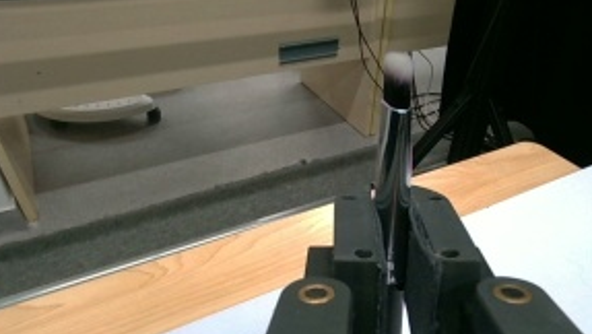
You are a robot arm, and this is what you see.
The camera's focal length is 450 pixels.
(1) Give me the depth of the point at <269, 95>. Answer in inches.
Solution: 82
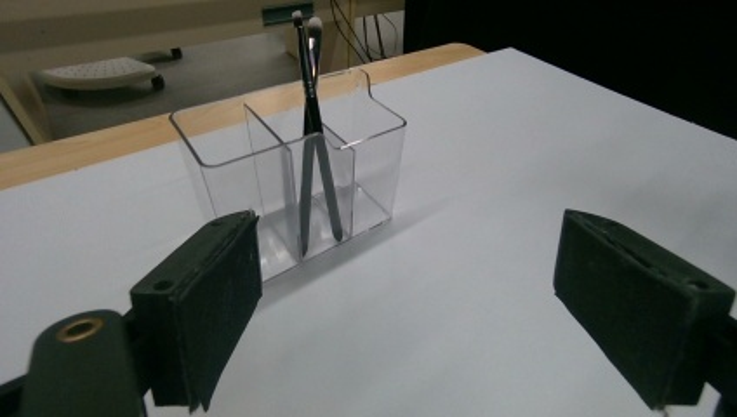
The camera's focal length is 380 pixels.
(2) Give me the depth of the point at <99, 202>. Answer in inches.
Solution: 12
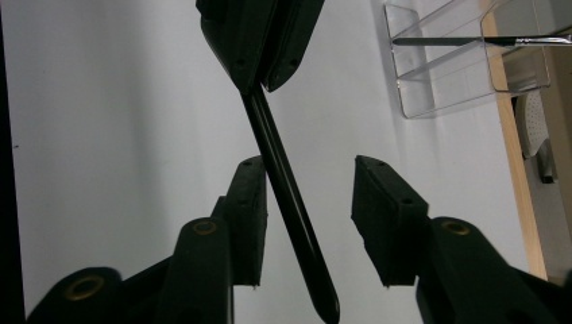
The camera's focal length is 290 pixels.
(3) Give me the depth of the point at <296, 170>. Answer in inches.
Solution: 9
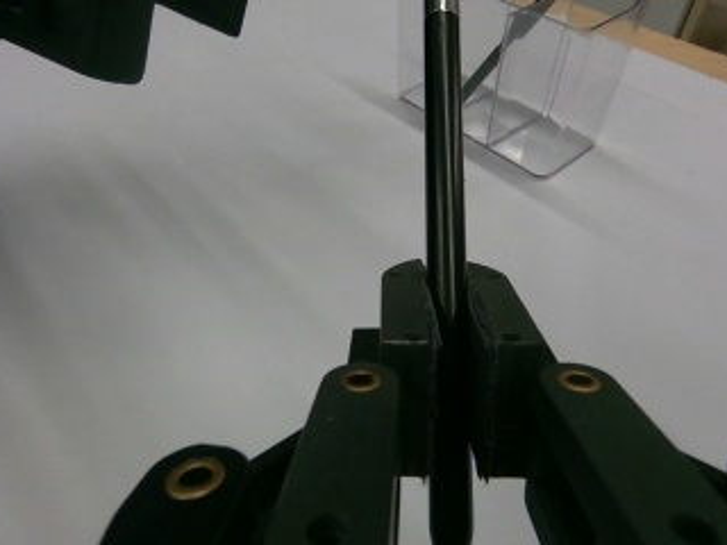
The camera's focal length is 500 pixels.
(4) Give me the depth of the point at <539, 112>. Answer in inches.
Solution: 10
